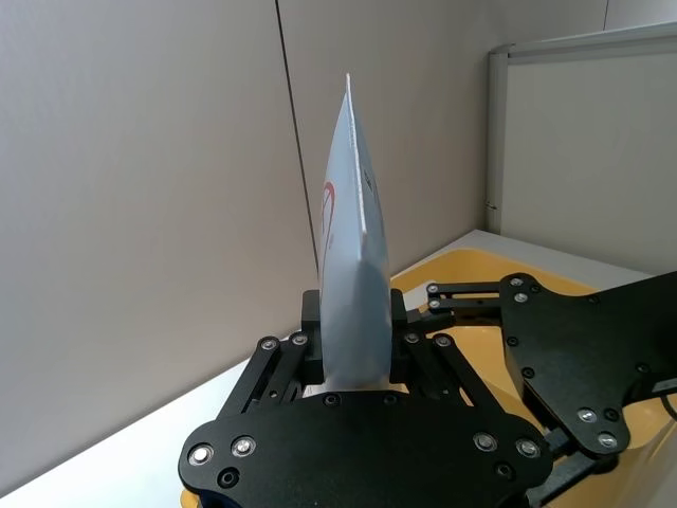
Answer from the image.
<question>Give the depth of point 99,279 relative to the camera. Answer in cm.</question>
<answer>43.3 cm</answer>
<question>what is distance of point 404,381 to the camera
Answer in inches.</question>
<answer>6.0 in</answer>
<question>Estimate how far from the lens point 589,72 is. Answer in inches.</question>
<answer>26.5 in</answer>
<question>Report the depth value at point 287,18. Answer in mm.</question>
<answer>497 mm</answer>
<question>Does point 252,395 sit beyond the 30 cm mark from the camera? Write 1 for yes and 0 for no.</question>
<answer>0</answer>
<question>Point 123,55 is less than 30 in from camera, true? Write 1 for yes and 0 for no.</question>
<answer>1</answer>
